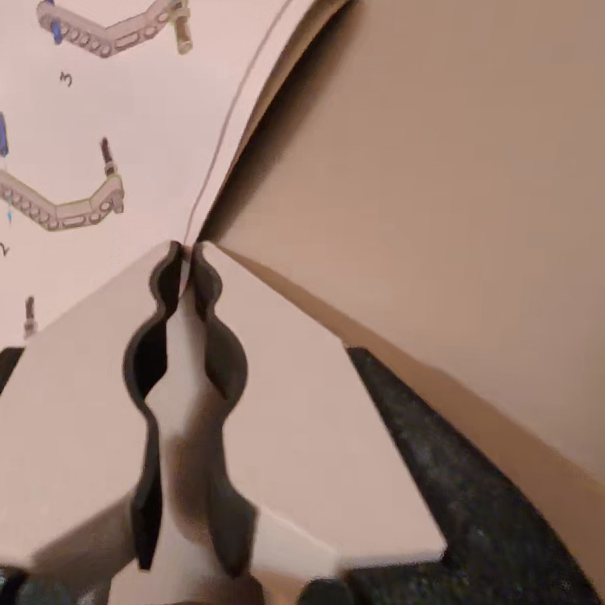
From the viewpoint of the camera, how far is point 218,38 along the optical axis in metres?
0.146

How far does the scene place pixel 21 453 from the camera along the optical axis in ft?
0.228

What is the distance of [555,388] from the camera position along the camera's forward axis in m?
0.132

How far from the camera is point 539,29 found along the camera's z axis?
0.146 metres

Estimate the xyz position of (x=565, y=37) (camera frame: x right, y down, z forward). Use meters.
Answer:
(0.059, -0.063, 0.144)

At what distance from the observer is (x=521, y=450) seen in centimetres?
13.1

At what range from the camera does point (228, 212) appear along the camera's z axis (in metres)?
0.152

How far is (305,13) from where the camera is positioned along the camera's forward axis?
0.143 meters

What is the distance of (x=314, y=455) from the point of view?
0.259ft

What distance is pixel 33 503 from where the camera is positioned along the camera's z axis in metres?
0.064
